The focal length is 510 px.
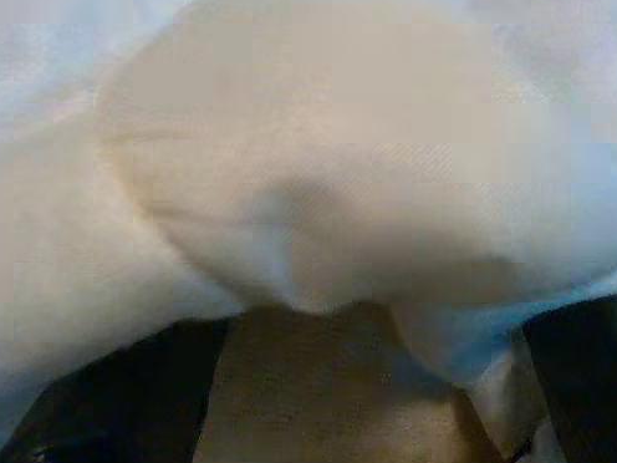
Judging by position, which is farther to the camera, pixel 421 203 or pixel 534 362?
pixel 534 362

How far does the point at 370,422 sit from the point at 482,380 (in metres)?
0.04

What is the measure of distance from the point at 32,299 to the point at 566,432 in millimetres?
76

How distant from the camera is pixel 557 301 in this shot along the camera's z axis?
0.07m

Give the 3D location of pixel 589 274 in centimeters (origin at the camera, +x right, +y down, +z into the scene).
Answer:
(3.6, 0.6, 6.2)

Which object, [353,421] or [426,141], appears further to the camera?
[353,421]

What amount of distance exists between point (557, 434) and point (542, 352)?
1.3 cm

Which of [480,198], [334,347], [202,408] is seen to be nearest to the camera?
[480,198]

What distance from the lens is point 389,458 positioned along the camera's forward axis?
4.41 inches

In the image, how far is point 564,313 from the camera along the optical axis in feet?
0.24

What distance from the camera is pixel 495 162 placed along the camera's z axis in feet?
0.17

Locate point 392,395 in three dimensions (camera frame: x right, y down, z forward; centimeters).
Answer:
(1.9, 3.7, 11.2)

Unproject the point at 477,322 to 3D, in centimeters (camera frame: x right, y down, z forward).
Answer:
(2.4, 1.3, 6.9)

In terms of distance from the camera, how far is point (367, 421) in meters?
0.11

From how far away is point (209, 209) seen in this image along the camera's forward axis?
54 millimetres

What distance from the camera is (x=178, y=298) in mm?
58

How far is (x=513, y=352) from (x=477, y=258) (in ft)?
0.14

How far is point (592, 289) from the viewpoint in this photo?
0.07 metres

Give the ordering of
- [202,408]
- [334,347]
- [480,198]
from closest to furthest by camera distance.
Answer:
[480,198]
[202,408]
[334,347]

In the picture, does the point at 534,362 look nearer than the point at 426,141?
No

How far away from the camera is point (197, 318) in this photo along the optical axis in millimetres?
63

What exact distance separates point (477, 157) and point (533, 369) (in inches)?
2.05
